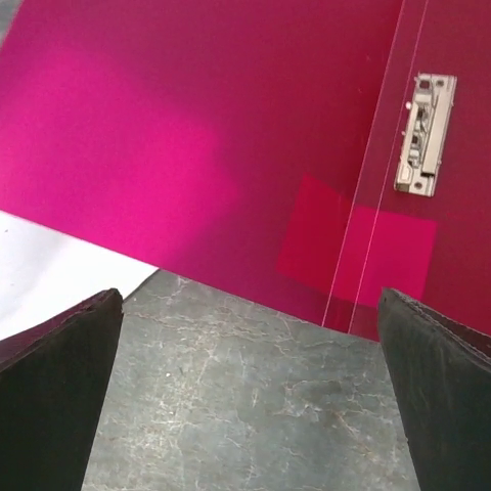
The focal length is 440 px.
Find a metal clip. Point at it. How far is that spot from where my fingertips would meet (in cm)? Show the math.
Where the fingertips would meet: pixel (248, 298), depth ≈ 14.9 cm
Metal clip: pixel (427, 133), depth ≈ 32.7 cm
Ahead = object depth − fingertip depth = 32.7 − 14.9 = 17.8 cm
Right of the fingertips ≈ 13.2 cm
Down from the fingertips ≈ -10.2 cm
Distance = √(ahead² + right² + down²) = √(17.8² + 13.2² + (-10.2)²) = 24.4 cm
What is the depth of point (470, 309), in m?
0.293
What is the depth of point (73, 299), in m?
0.345
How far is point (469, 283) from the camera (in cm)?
29.8
